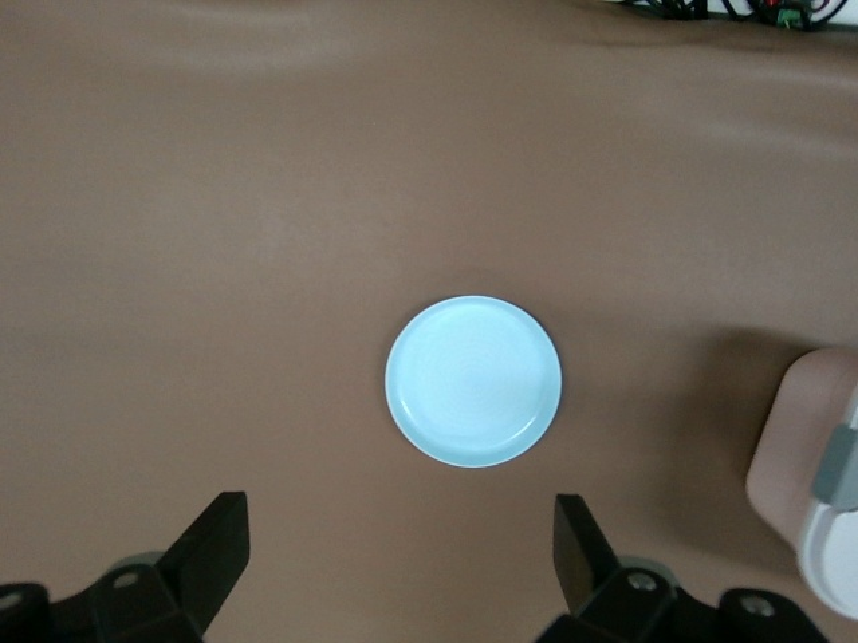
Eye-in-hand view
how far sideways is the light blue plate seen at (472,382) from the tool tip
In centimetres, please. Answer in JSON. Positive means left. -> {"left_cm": -5.2}
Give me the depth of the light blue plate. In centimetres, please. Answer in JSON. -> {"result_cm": 56.6}
